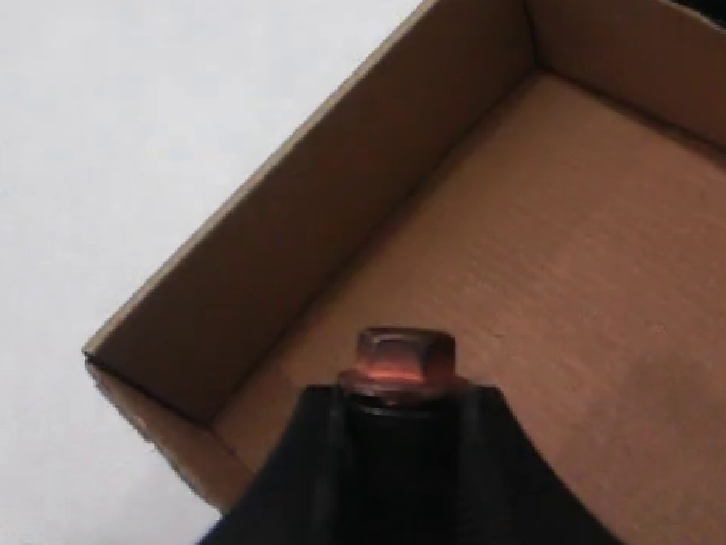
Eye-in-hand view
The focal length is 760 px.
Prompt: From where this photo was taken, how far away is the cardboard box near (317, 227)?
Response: Roughly 0.205 meters

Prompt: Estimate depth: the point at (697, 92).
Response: Roughly 0.193 meters

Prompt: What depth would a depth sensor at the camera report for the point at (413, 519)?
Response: Roughly 0.102 meters

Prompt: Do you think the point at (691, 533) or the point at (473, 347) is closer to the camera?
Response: The point at (691, 533)

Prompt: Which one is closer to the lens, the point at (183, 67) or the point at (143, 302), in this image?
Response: The point at (143, 302)

